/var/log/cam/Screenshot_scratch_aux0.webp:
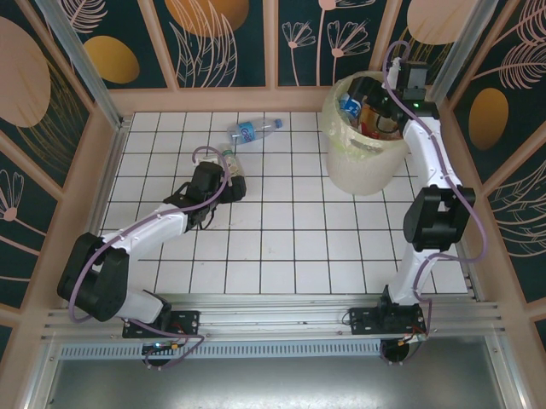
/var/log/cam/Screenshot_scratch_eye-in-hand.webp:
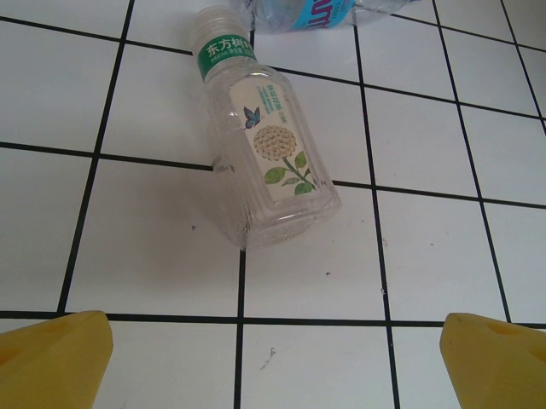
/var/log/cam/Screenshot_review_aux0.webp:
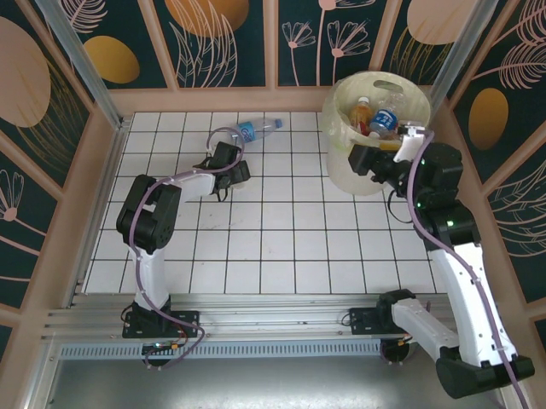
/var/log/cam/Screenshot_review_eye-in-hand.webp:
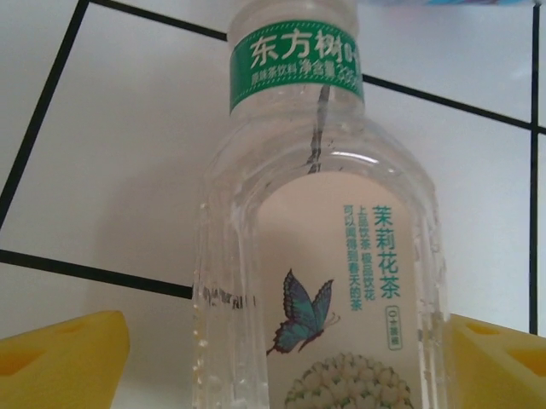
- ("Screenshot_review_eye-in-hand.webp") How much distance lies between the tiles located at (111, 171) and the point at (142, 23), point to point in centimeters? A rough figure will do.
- ~6 cm
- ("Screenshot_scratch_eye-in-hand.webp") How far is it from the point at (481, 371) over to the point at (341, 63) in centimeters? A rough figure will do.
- That's roughly 28 cm.
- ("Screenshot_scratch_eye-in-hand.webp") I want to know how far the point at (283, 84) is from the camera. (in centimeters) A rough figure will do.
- Roughly 21 cm from the viewpoint.
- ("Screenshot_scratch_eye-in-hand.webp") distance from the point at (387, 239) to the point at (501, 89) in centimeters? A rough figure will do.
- Approximately 23 cm.
